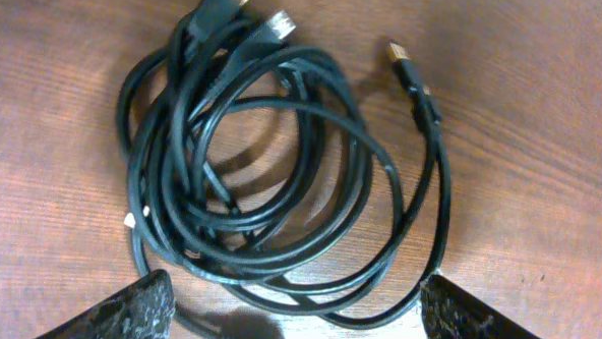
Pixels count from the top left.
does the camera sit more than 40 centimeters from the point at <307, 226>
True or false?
false

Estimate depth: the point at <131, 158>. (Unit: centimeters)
14.0 centimeters

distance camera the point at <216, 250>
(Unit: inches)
5.9 inches

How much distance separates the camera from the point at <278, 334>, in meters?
0.199 meters

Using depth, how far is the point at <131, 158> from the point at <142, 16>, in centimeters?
6.4 centimeters

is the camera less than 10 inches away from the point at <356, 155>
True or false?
true

